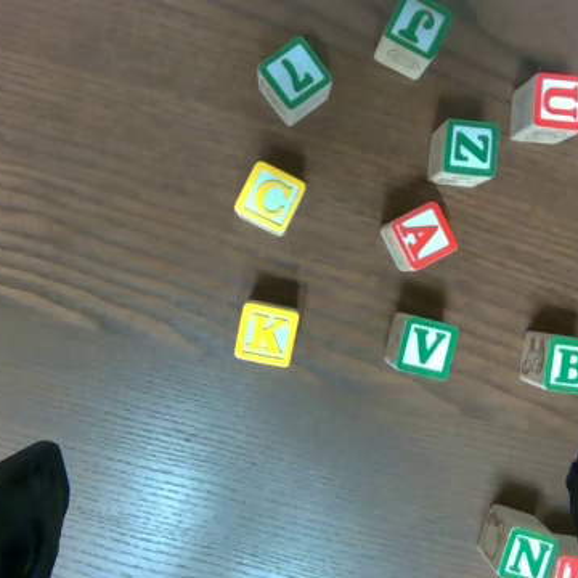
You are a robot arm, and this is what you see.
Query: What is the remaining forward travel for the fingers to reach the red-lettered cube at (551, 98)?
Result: 23.3 centimetres.
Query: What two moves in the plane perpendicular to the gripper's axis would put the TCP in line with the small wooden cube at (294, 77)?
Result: Left by 1.0 centimetres; up by 5.1 centimetres.
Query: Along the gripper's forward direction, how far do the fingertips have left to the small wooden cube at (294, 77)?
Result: 22.6 centimetres.
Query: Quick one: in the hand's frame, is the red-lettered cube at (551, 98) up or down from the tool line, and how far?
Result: Up by 4.1 centimetres.
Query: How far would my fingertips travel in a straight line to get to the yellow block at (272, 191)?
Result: 20.1 centimetres.
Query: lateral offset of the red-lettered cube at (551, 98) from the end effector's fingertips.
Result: Right by 13.1 centimetres.
